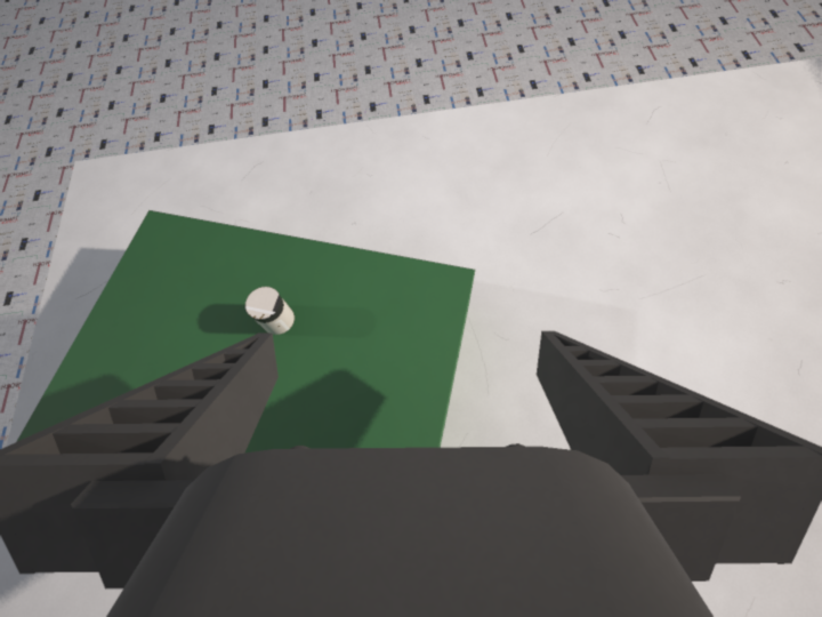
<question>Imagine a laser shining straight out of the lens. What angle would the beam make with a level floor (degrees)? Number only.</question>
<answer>66</answer>
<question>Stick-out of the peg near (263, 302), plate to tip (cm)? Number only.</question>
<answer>1.9</answer>
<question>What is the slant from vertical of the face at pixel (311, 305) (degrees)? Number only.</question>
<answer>90</answer>
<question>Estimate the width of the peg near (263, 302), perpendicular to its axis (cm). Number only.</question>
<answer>1.5</answer>
